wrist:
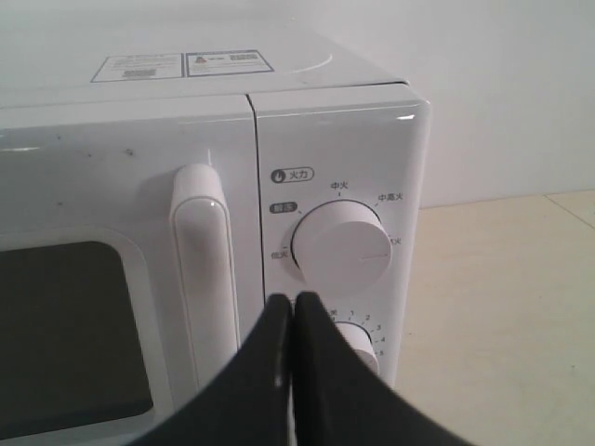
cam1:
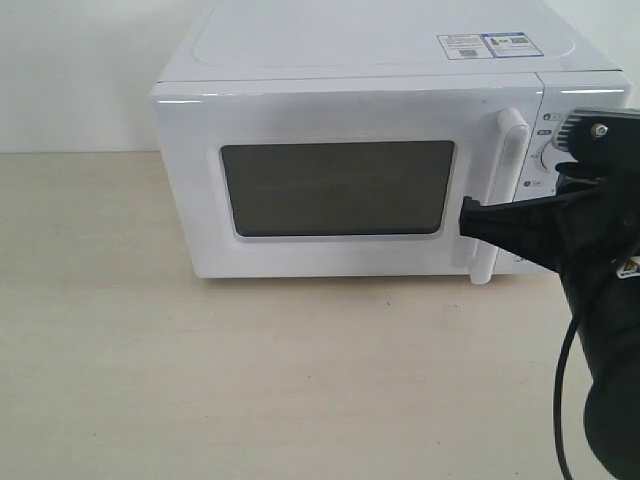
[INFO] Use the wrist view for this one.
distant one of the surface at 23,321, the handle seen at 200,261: the surface at 23,321
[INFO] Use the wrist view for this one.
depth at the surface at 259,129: 0.190 meters
